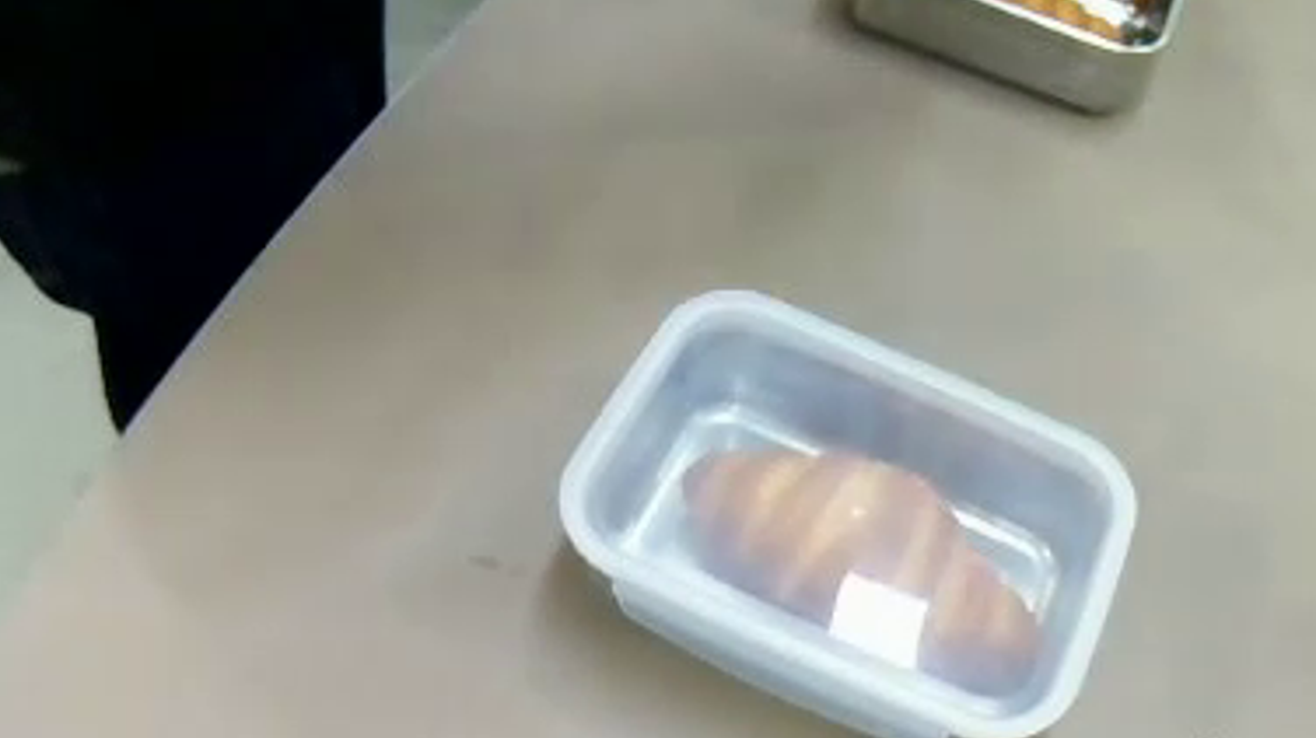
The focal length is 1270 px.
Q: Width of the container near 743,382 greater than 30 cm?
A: No.
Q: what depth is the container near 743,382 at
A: 50.8 cm.
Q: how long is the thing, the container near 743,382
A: 20.0 cm.
